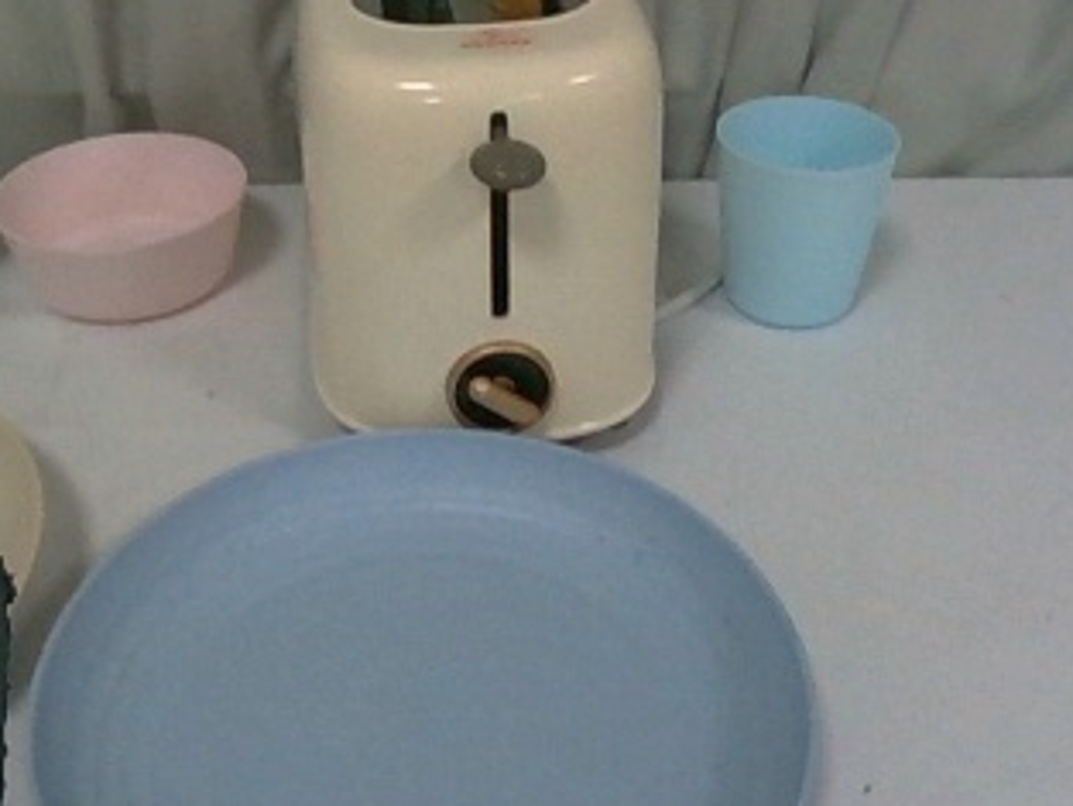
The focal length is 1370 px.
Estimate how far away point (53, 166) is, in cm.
67.0
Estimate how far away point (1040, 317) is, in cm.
60.3
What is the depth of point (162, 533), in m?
0.454
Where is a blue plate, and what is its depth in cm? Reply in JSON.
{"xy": [426, 721], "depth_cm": 41.1}
